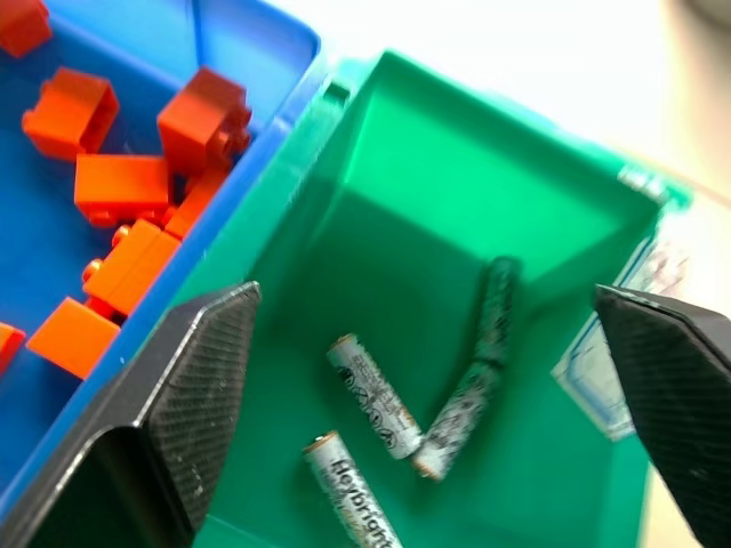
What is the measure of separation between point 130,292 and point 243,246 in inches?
2.57

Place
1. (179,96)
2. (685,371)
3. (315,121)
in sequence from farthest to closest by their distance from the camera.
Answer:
1. (179,96)
2. (315,121)
3. (685,371)

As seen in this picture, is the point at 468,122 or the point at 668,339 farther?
the point at 468,122

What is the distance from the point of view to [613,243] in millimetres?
166

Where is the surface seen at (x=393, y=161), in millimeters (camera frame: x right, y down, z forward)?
(14, -47, 191)

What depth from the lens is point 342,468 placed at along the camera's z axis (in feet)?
0.53

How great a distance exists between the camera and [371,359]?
19.1 cm

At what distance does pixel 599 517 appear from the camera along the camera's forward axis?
11.4 cm

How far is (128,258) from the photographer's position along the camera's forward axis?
0.537 ft

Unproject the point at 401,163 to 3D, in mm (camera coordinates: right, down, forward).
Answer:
(17, -46, 190)

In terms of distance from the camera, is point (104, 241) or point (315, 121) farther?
point (104, 241)

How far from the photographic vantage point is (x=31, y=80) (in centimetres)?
19.6

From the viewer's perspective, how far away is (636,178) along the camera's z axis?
0.506 ft

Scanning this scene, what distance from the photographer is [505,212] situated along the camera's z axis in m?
0.19

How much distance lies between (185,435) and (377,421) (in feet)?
0.39

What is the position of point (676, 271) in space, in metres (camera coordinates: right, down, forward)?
(0.107, -0.001, 0.152)

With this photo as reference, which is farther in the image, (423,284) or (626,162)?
(423,284)

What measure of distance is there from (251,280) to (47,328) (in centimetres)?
8.0

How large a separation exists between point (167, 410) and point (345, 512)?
0.12 m

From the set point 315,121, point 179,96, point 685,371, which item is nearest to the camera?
point 685,371

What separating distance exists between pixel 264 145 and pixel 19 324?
0.11m

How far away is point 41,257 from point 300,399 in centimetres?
11.4

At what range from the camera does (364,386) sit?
17.6 cm
